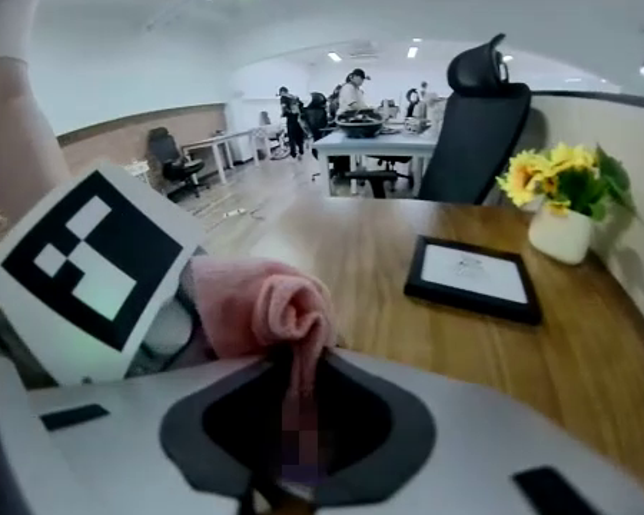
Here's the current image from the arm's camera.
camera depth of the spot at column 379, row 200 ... 443 mm
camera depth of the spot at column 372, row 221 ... 375 mm
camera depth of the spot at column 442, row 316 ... 207 mm
